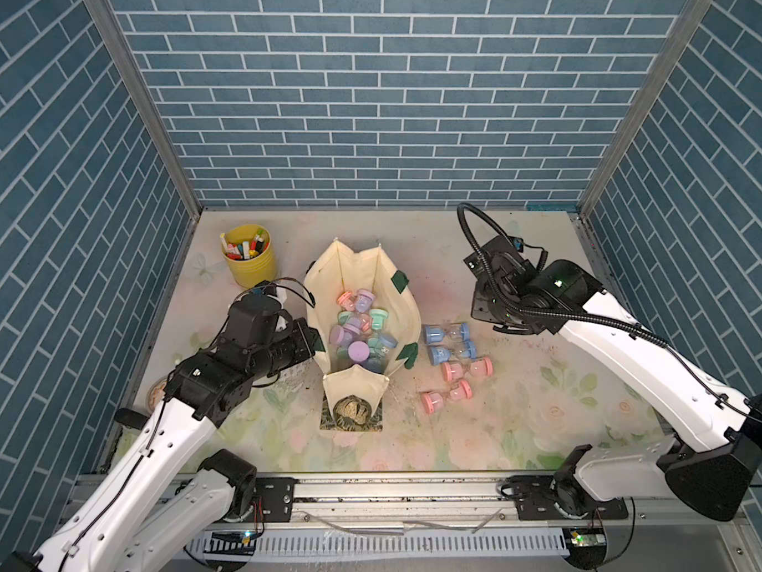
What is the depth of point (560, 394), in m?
0.886
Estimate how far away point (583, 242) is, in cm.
118.1
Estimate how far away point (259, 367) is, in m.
0.582
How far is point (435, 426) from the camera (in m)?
0.840
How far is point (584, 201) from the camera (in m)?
1.244
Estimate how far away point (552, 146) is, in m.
1.106
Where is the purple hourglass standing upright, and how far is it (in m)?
(358, 351), 0.837 m
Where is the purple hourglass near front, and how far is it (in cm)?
(338, 334), 87.4 cm
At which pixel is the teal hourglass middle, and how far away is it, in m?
(379, 315), 0.918 m
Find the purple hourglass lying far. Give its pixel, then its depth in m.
(366, 297), 0.946 m
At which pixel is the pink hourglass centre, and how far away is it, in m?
(344, 299), 0.961 m
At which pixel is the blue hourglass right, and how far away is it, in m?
(437, 354), 0.899 m
